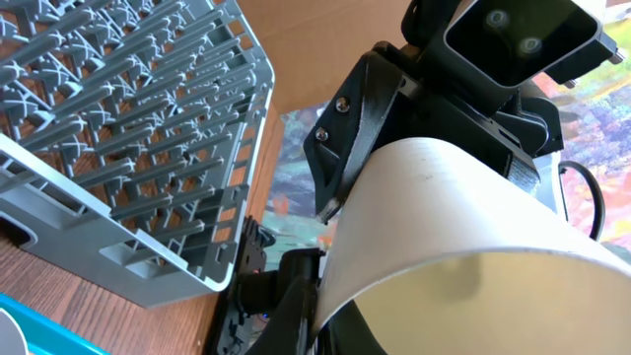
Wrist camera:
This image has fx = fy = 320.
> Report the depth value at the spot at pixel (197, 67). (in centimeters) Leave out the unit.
54.6
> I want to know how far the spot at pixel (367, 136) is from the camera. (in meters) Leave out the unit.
0.131
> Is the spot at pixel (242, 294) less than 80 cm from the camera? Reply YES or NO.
YES
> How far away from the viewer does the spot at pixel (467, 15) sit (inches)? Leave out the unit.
5.2
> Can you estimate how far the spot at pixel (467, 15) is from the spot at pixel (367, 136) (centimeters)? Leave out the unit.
6.7
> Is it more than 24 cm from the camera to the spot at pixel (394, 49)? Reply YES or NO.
NO
